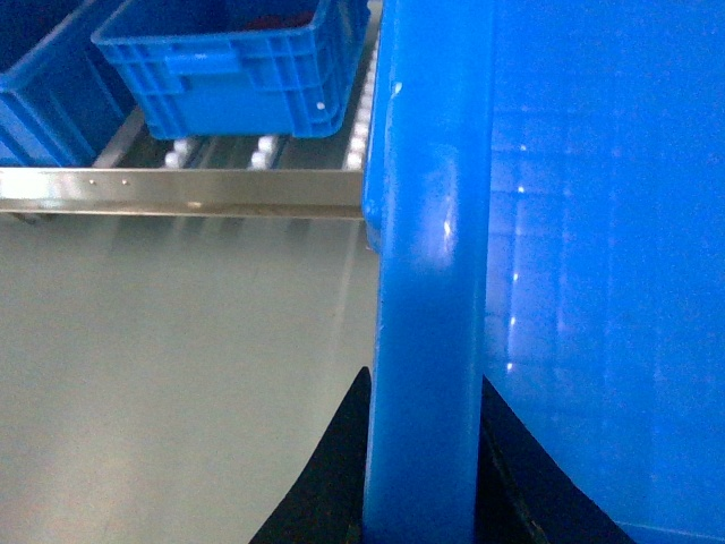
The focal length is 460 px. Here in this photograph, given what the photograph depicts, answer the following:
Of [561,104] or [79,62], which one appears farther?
[79,62]

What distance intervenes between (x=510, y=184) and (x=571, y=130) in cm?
4.0

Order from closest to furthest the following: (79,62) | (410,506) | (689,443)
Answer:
(410,506)
(689,443)
(79,62)

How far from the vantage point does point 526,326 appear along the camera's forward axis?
0.715 feet

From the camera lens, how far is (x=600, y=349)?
21.2 cm

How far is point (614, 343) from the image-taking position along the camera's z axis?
21.2 cm

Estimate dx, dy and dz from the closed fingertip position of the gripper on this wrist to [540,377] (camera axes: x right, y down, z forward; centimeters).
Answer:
(6.9, 2.1, 11.1)

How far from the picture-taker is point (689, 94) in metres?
0.231

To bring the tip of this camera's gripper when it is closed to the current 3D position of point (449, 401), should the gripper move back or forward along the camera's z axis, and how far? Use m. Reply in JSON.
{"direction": "back", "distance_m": 0.032}

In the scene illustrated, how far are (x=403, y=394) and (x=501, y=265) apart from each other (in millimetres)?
173

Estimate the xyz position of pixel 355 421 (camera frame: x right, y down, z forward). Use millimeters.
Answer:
(-3, 23, 77)

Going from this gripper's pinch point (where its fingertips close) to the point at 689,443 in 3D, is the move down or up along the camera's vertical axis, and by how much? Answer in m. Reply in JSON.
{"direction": "down", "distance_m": 0.049}

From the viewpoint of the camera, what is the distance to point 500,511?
7.2 centimetres

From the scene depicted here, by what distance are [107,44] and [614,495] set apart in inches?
30.45

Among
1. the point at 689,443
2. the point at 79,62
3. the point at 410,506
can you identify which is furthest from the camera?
the point at 79,62

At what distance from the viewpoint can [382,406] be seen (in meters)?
0.069

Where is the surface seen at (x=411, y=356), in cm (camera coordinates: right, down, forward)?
(0.6, 1.1, 6.8)

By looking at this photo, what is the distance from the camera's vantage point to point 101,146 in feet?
2.526

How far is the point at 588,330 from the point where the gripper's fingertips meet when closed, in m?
0.145

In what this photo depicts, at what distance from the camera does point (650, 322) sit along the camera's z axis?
215 millimetres

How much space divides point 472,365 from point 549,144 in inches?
7.96

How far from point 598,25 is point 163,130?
2.268ft

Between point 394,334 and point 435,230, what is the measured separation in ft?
0.056

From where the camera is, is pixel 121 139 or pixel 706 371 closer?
pixel 706 371

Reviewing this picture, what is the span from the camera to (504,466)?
0.069 m

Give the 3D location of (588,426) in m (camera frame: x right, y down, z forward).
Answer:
(0.097, 0.065, 0.205)

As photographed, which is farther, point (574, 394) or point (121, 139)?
point (121, 139)
